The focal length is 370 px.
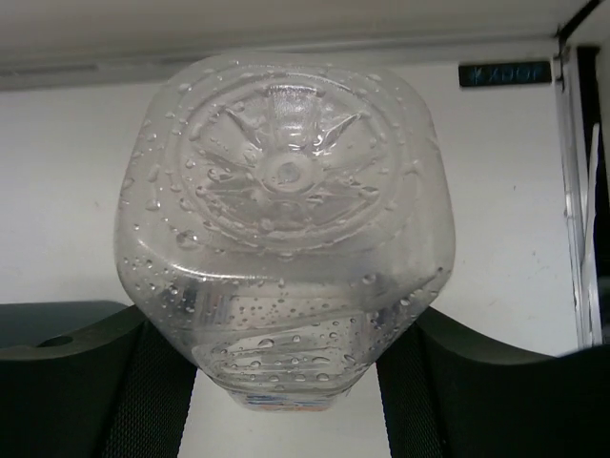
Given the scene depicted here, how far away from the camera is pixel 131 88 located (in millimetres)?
509

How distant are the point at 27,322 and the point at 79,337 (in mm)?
526

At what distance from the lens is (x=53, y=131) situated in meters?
0.514

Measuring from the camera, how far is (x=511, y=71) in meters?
0.460

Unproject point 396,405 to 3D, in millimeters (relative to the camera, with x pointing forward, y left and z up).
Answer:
(103, -25, -47)

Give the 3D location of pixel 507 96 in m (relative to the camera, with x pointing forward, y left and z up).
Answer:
(0.457, -0.250, 0.170)

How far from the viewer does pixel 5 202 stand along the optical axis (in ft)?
1.676

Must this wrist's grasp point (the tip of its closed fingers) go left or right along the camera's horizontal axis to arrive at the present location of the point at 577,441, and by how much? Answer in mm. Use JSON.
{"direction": "right", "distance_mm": 35}

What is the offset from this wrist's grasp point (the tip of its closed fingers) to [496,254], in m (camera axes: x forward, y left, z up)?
(0.290, -0.232, -0.007)

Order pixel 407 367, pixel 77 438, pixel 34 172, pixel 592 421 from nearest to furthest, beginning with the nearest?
pixel 592 421 < pixel 77 438 < pixel 407 367 < pixel 34 172

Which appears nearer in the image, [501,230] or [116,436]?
[116,436]

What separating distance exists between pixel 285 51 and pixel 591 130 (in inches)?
15.89

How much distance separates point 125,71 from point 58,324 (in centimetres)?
35.4

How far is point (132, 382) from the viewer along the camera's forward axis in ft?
0.270

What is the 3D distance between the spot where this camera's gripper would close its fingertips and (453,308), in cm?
34.8

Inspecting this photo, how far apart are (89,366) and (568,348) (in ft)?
1.656

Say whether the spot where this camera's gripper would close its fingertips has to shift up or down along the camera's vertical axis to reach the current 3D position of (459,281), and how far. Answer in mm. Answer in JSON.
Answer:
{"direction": "down", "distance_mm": 38}

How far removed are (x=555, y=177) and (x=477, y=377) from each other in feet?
1.586

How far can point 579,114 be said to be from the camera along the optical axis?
46.0 centimetres

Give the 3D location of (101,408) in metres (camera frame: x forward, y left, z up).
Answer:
(0.070, 0.039, -0.033)

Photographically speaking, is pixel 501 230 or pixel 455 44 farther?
pixel 455 44

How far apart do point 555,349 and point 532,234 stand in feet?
0.441

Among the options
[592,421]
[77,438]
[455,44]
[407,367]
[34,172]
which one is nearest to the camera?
[592,421]

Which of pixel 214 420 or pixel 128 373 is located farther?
pixel 214 420

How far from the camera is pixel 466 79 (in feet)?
1.518

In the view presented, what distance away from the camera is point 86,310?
483 mm

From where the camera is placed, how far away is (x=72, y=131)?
51.1 centimetres
